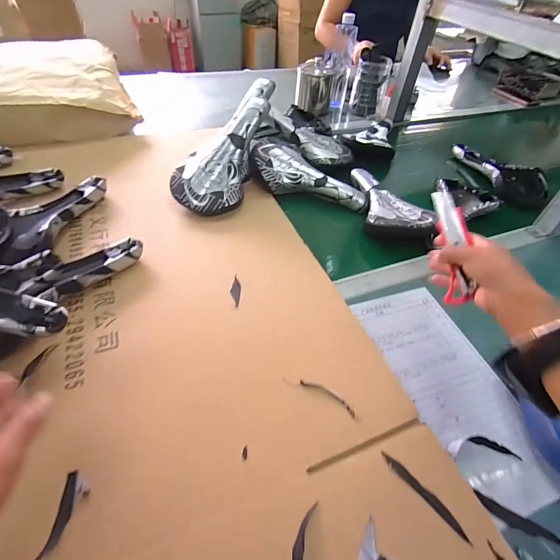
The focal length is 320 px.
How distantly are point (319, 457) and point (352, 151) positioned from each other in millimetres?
677

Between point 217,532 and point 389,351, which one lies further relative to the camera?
point 389,351

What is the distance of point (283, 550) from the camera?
288 mm

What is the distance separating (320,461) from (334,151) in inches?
26.32

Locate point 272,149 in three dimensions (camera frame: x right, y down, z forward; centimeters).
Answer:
(-1.5, -27.3, 67.5)

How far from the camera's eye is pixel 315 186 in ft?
2.176

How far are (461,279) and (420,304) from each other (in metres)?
0.141

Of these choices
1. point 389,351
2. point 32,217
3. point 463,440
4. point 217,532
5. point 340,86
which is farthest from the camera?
point 340,86

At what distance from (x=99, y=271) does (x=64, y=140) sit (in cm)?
46.0

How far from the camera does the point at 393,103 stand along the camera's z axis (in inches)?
37.31

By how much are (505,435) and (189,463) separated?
368 millimetres

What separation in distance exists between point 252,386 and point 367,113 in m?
0.926

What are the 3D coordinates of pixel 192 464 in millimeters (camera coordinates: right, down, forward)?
(-89, 189, 330)

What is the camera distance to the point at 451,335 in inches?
18.89

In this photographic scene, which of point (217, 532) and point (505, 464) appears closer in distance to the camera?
point (217, 532)

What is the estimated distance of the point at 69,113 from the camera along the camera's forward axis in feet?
2.288

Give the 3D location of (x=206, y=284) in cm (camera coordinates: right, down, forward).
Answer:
(-11.2, 0.6, 48.9)

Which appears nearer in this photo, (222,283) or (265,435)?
(265,435)

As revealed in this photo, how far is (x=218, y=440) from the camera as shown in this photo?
346 millimetres

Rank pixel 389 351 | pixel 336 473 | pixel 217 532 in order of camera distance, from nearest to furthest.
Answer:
pixel 217 532 → pixel 336 473 → pixel 389 351

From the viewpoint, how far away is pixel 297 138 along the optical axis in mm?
742

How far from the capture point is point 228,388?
386mm

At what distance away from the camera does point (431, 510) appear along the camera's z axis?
0.315 m
